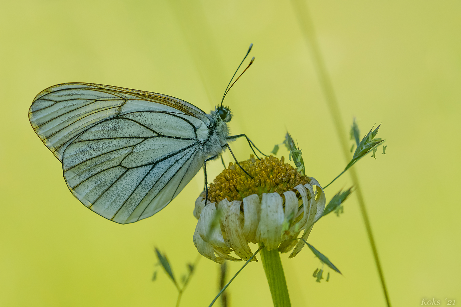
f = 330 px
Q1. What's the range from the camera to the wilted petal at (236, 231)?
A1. 2.4 inches.

